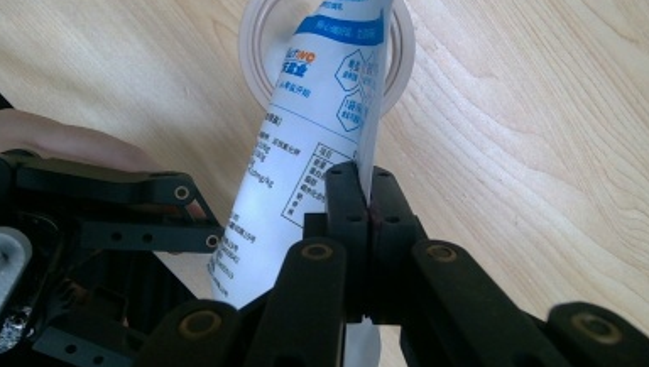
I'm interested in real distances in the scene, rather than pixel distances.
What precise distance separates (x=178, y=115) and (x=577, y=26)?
11.35 inches

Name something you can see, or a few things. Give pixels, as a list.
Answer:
- glass (259, 29)

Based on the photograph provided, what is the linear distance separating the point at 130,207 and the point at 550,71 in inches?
11.04

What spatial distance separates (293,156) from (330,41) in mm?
43

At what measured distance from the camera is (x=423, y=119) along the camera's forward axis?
0.261 meters

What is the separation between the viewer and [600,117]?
10.55 inches

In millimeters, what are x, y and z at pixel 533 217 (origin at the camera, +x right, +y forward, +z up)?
(157, 274, -25)

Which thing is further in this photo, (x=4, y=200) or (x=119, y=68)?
(x=119, y=68)

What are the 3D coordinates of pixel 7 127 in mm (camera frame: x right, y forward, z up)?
(-127, 146, 22)

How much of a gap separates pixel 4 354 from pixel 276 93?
12.8cm

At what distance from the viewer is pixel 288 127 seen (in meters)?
0.135

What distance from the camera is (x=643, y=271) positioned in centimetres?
28.5

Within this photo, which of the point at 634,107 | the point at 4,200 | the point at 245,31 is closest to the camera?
the point at 4,200

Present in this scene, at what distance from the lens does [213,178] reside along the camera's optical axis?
258 millimetres

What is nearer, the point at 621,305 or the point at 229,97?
the point at 229,97

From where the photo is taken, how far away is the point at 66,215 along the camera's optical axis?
0.407 feet

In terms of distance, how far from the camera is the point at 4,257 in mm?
108

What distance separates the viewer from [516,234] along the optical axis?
0.275 metres
